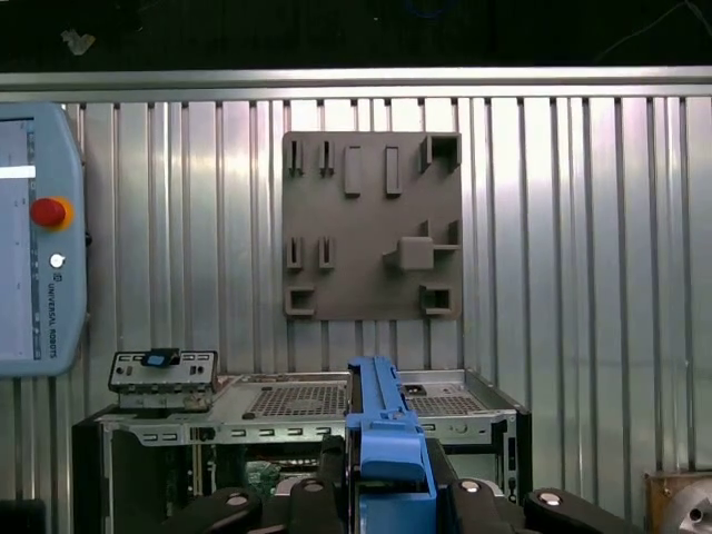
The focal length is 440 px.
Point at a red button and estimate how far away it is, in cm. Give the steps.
Pixel: (48, 211)
Opposite edges: (48, 198), (48, 226)
Size in pixels = 226 - 198 = 28 px
Physical size ≈ 2.8 cm
Distance from the camera = focal length × physical size / size in pixels = 440 × 2.8 / 28 = 44.0 cm
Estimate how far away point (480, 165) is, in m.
0.521
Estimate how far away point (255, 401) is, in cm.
39.7
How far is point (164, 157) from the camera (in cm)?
51.0
